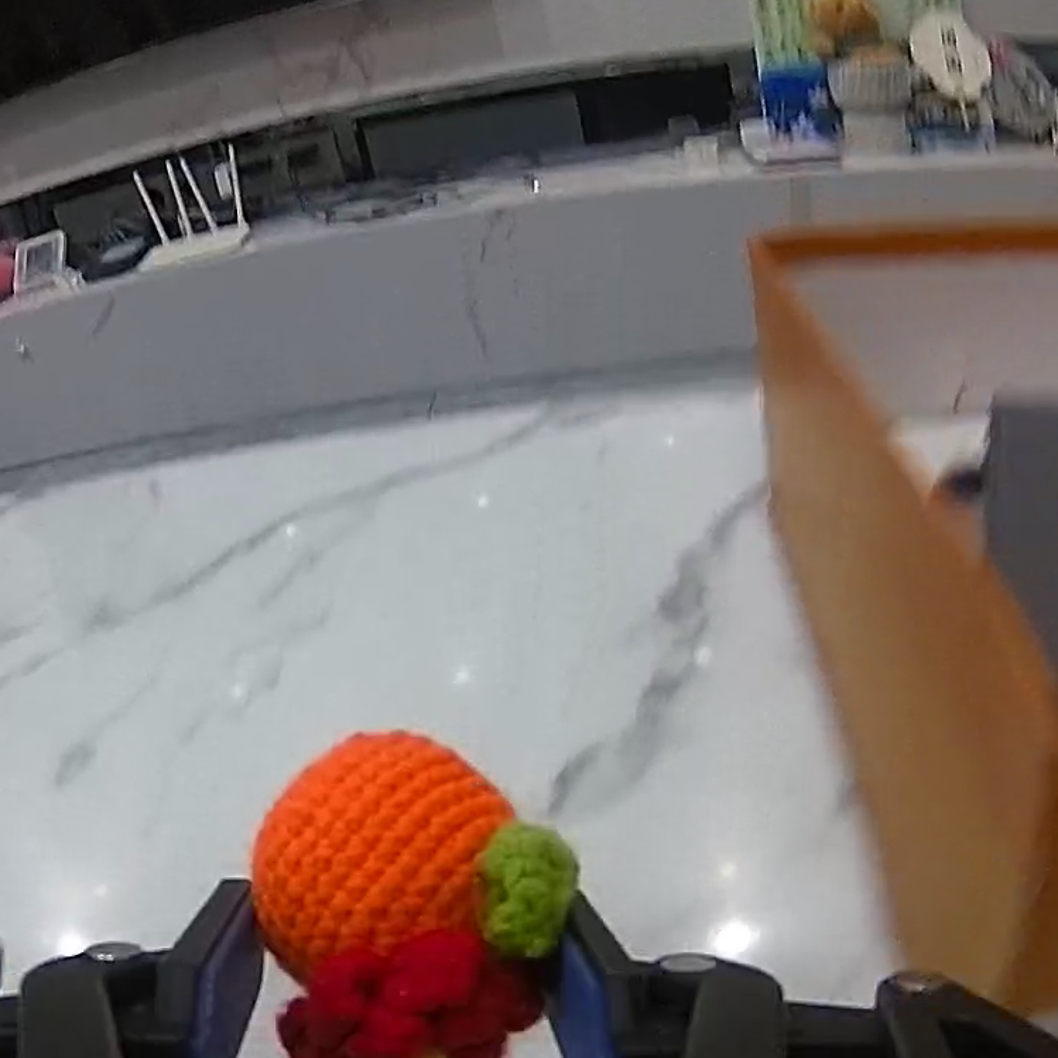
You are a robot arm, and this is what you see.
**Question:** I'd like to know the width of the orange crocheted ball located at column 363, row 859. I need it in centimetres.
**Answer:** 3.6 cm.

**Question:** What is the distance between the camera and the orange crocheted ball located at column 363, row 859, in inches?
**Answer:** 5.1 in.

